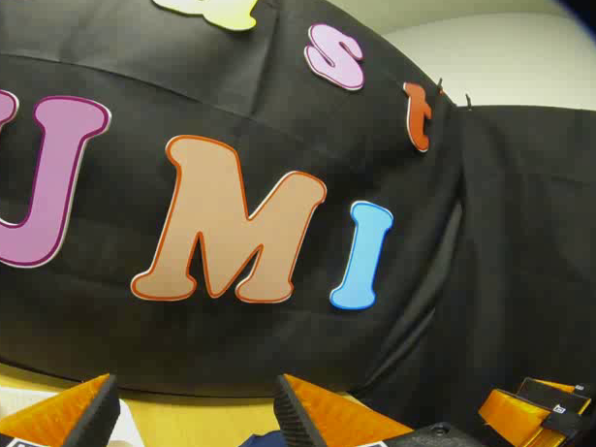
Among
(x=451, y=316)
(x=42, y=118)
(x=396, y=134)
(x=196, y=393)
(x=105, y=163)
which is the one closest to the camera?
(x=42, y=118)

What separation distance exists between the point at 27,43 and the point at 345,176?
65.4cm

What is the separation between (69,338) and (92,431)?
1.654 ft

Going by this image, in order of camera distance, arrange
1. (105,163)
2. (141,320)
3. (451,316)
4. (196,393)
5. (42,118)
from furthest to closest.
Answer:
(451,316) > (196,393) > (141,320) > (105,163) > (42,118)

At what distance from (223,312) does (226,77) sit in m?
0.48

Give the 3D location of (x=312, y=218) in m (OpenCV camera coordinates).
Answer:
(0.029, -0.011, 0.605)

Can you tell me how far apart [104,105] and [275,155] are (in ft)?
0.96

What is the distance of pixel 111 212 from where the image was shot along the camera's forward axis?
392 millimetres

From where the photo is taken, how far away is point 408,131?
727 mm

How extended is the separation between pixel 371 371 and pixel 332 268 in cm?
46.1

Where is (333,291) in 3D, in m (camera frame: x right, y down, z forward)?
(0.087, 0.171, 0.692)

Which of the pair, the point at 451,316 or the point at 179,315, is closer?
the point at 179,315

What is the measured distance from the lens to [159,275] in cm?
45.4

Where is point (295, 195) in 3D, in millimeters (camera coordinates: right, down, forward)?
(-4, -57, 557)

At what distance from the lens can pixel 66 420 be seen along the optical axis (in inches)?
2.57

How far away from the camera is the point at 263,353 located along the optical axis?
0.63m

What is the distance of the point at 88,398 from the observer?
0.283ft

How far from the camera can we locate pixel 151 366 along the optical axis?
51.1 cm

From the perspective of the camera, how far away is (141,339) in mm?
480

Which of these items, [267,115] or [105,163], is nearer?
[105,163]

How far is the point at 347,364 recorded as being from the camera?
773 mm

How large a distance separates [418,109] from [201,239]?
0.69 meters
